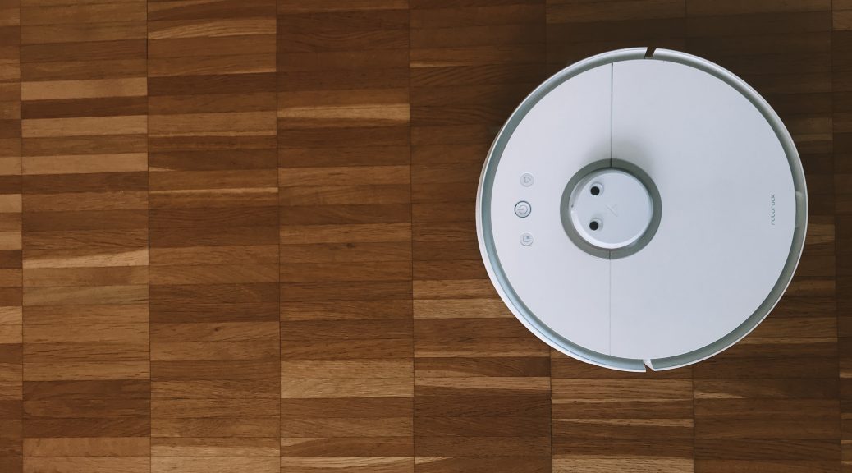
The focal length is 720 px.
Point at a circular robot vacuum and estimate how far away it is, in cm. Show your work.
Location: (643, 208)
Endpoints: (481, 250), (801, 171)
Apparent size = sqrt((801 - 481)^2 + (250 - 171)^2) = 330 px
Physical size: about 35.0 cm
Distance = focal length * physical size / apparent size = 720 * 35.0 / 330 = 76.4 cm
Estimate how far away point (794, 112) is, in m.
0.922
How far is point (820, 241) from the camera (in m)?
0.921
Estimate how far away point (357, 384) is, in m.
0.961
